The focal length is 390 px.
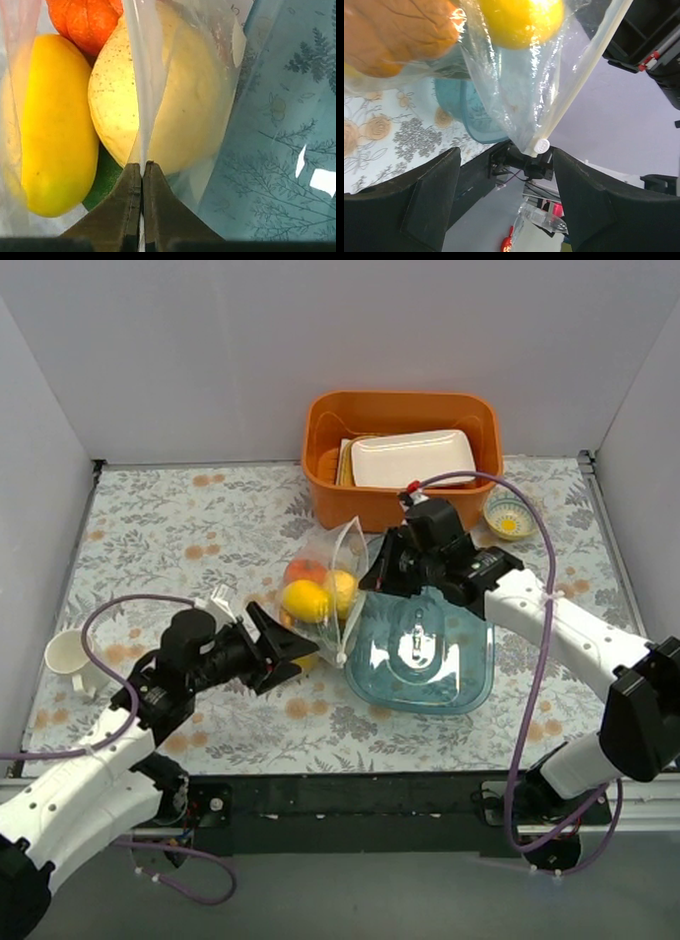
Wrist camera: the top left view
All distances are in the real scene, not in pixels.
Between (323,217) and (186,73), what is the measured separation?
0.535 ft

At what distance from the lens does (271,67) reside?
287 millimetres

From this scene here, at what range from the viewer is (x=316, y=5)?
0.869ft

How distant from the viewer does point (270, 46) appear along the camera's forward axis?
28.5cm

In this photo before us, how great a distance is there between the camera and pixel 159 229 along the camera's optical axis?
0.09 metres

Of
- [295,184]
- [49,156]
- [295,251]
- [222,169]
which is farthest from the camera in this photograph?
[222,169]

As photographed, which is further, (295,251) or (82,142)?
(82,142)

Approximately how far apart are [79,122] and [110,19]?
6.4cm

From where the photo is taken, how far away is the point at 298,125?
11.13 inches

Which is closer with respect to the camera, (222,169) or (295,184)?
(295,184)

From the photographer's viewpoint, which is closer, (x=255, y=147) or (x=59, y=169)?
(x=59, y=169)

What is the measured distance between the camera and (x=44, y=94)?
8.21 inches

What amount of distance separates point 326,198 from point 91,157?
0.17m

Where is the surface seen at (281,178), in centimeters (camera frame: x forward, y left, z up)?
(29.5, -8.5, -3.9)

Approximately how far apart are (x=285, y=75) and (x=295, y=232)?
117mm

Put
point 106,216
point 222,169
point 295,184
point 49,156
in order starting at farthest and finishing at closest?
point 222,169 → point 295,184 → point 49,156 → point 106,216

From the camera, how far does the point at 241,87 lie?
30.2cm

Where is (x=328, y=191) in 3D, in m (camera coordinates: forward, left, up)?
(0.278, -0.113, -0.046)

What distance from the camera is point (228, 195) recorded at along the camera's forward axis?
0.32 m

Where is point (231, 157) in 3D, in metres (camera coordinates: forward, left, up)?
(0.315, -0.050, -0.026)

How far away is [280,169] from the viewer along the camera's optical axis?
0.29 meters

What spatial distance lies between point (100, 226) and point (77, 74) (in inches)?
5.95
